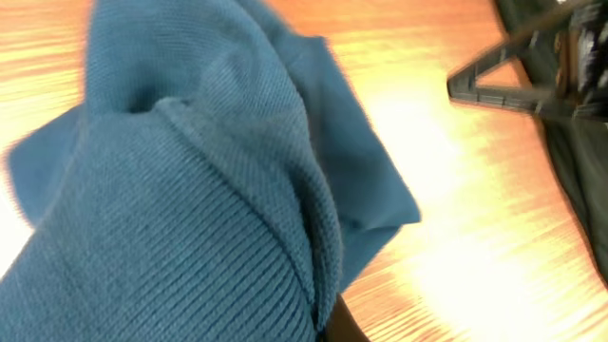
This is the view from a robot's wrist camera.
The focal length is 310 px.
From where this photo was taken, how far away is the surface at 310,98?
27.7 cm
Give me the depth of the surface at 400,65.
32.3 cm
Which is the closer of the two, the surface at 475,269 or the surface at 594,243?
the surface at 475,269
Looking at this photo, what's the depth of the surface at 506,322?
33.2 cm
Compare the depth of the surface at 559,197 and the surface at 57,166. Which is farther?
the surface at 559,197
